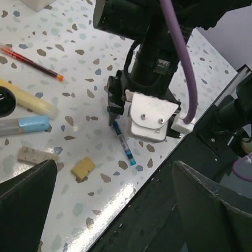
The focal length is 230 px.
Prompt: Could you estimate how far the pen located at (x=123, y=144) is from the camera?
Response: 40.5 cm

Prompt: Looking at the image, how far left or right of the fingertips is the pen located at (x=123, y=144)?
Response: 0.5 cm to the right

